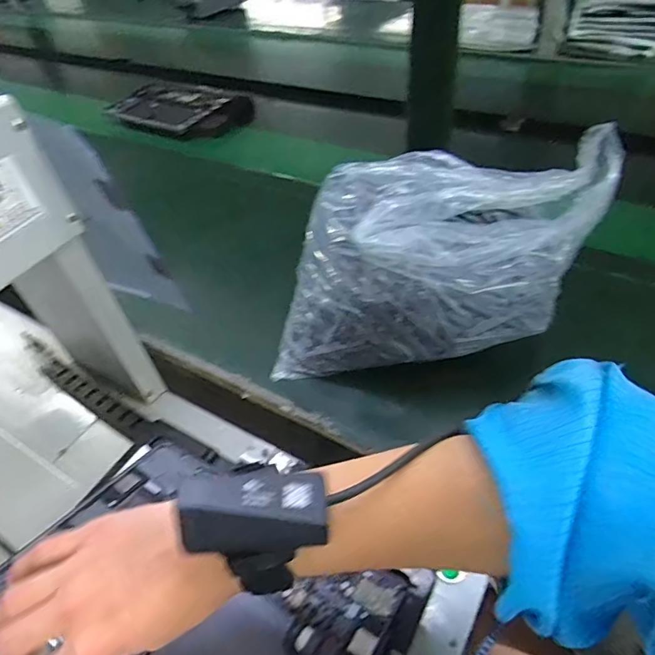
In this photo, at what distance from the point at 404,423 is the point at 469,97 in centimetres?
95.6

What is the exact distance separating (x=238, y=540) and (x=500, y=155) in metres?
0.823

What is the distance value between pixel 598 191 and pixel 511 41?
0.777 m

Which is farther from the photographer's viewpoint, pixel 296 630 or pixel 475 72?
pixel 475 72

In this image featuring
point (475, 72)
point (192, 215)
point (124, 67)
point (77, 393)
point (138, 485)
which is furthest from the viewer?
point (124, 67)

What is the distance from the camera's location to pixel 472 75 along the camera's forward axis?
112.6 centimetres

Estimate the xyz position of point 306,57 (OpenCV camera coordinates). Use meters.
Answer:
(-0.062, -0.801, 1.470)

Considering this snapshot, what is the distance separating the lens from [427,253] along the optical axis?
17.91 inches

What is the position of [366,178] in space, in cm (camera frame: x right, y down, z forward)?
(4.4, -16.8, 55.8)

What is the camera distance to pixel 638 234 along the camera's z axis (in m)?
0.871

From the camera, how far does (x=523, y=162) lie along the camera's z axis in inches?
32.85

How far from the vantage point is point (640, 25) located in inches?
35.54

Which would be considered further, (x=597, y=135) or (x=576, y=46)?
(x=576, y=46)

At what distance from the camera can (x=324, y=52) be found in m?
1.437

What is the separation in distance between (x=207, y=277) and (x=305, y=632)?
52.3 centimetres

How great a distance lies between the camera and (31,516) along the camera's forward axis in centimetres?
50.5

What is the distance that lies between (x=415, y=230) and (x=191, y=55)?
1419mm

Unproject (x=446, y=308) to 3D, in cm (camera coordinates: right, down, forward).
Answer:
(11.3, -1.8, 46.7)

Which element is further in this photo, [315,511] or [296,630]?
[296,630]

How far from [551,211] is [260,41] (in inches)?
49.98

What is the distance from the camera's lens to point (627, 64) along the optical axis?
957mm

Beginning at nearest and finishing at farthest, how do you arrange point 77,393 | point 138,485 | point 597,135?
1. point 138,485
2. point 597,135
3. point 77,393

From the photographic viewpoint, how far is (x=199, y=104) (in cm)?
102.1
